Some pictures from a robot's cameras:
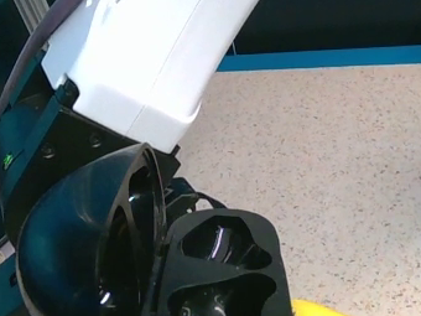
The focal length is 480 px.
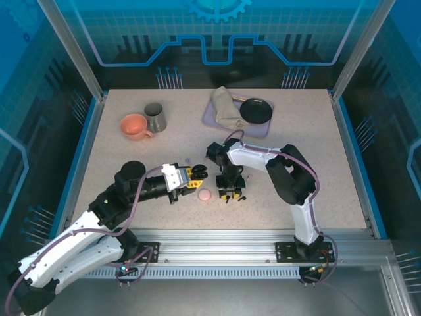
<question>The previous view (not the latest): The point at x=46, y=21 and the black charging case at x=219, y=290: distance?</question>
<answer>about 17.0 centimetres</answer>
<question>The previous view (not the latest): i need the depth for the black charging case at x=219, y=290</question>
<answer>about 7.2 centimetres</answer>
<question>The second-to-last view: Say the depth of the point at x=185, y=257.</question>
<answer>about 7.9 centimetres</answer>
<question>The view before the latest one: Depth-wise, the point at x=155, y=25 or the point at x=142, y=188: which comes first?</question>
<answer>the point at x=142, y=188</answer>
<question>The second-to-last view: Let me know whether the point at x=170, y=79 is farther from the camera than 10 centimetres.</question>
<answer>yes</answer>
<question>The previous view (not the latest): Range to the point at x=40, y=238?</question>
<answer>about 6.3 centimetres</answer>
